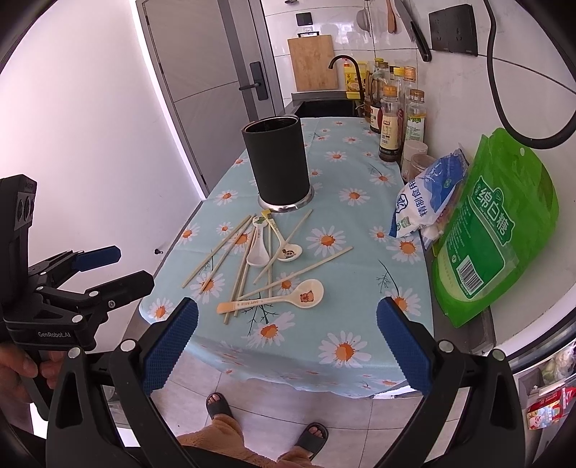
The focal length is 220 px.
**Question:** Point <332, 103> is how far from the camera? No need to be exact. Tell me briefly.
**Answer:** The camera is separated from point <332, 103> by 110 cm.

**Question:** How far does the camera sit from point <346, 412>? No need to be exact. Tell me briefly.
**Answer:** The camera sees point <346, 412> at a depth of 79 cm.

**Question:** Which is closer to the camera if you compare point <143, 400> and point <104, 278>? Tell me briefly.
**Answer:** Of point <143, 400> and point <104, 278>, the camera is closer to point <143, 400>.

